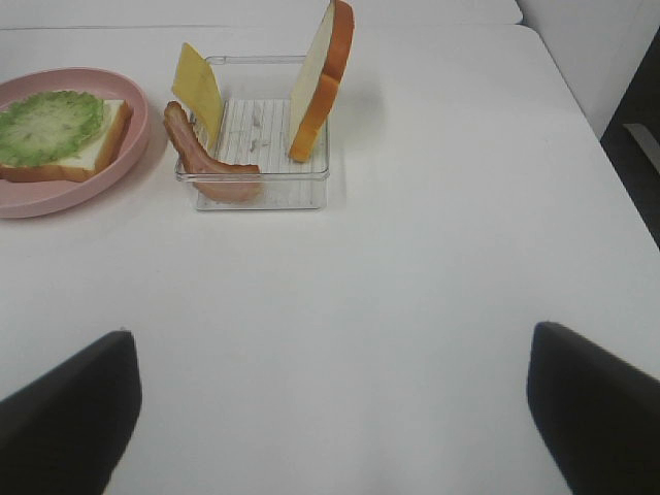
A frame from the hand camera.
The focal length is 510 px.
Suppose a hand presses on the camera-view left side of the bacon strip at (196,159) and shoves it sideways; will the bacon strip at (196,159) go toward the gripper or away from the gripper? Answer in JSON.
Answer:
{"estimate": "toward the gripper"}
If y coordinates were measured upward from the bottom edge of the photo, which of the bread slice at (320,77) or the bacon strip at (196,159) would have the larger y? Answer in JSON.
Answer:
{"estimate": "the bread slice"}
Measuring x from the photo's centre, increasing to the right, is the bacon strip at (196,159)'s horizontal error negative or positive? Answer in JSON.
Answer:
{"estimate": "negative"}
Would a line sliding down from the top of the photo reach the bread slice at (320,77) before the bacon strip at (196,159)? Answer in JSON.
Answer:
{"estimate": "yes"}
